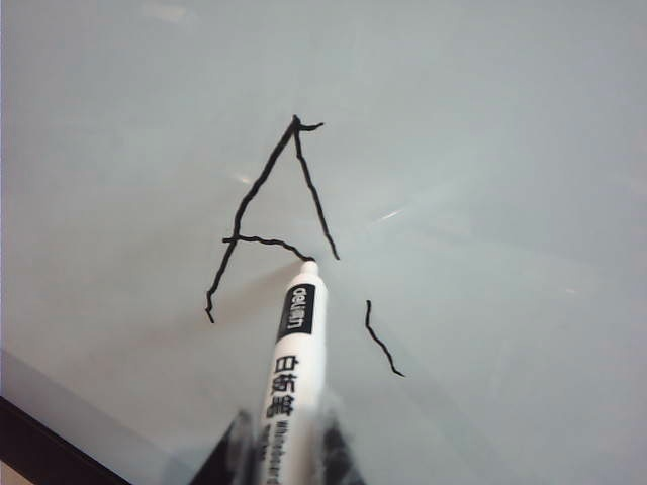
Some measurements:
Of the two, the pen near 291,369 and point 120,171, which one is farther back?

point 120,171

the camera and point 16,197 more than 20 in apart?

no

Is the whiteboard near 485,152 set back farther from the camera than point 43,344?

no

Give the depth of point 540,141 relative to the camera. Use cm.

13.2

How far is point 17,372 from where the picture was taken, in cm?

36.5

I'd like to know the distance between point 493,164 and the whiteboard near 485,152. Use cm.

0.4

